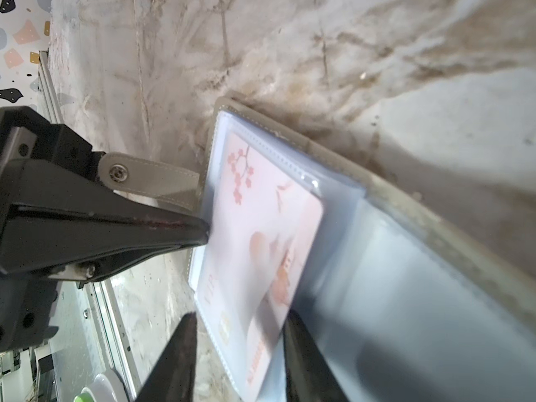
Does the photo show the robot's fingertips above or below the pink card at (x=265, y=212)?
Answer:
below
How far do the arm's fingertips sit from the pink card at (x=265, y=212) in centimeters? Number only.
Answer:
3.7
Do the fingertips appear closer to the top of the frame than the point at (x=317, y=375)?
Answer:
yes
